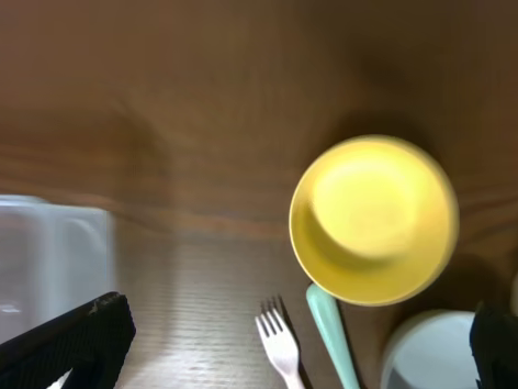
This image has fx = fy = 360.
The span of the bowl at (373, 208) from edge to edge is 12.0 cm.
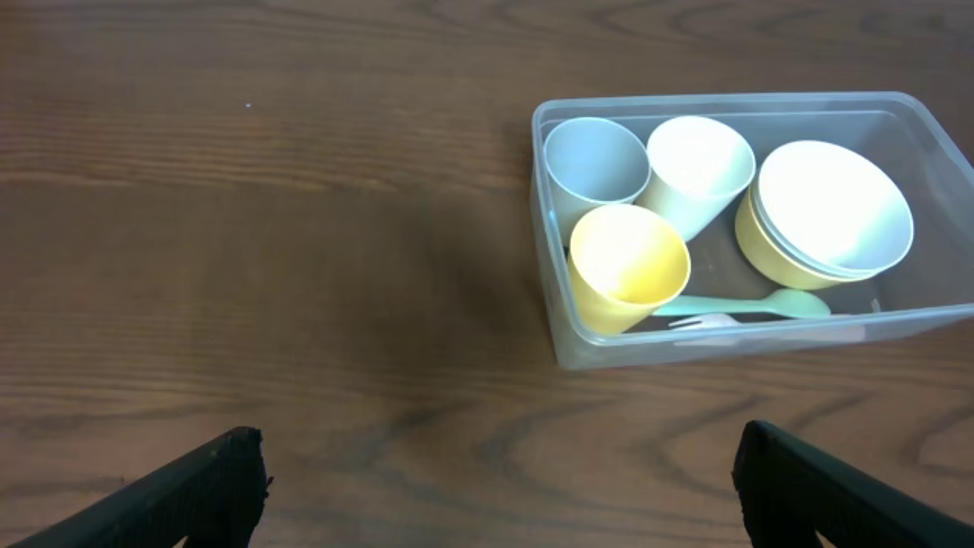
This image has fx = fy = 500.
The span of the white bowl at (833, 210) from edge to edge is 11.9 cm.
